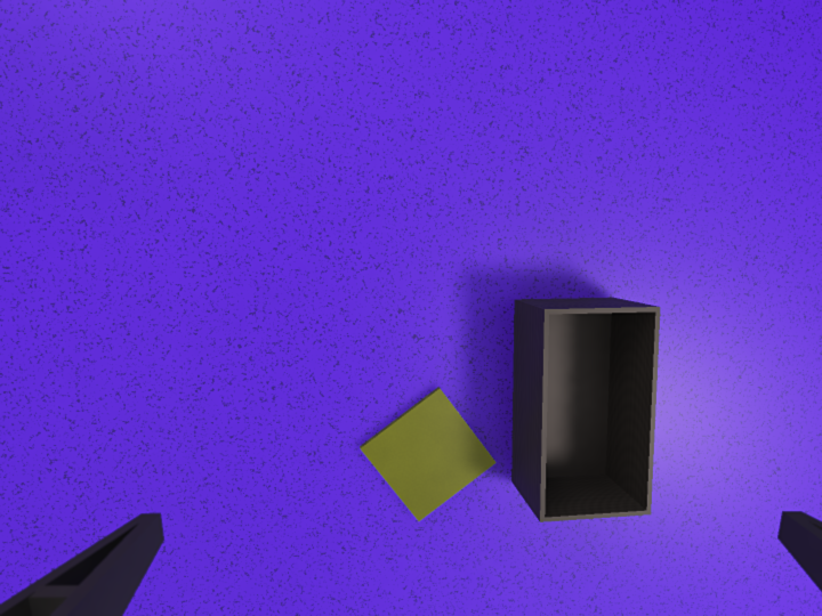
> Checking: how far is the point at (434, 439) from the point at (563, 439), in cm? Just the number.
7.4
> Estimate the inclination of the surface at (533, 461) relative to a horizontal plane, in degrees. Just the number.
90
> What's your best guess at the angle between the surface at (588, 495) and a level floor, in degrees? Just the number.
90
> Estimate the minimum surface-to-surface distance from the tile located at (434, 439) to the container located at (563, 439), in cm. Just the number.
1.0
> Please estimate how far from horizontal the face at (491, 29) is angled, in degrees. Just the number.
0
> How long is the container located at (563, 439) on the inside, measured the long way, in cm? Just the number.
9.9
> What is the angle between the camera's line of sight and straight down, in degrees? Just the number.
10
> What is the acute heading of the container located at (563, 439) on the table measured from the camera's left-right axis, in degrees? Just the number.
90
